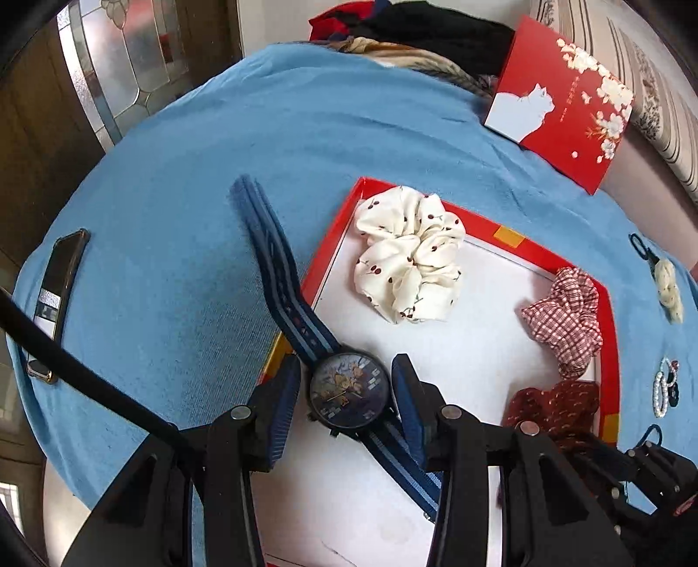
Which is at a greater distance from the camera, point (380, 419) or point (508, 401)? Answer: Looks like point (508, 401).
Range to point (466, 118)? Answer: Looks like 311 mm.
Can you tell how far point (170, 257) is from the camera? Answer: Estimated at 170 mm.
